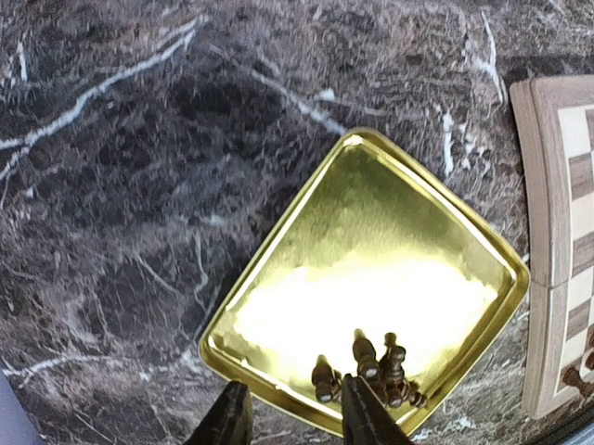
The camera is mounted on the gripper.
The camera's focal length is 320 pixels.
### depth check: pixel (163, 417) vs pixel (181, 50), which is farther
pixel (163, 417)

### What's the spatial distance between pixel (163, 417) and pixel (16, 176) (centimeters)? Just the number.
22.2

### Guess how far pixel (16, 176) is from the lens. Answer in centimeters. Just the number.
18.1

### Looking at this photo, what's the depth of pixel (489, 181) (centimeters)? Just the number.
18.4

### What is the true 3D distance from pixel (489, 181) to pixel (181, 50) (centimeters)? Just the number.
21.7

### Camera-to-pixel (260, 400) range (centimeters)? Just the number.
20.5

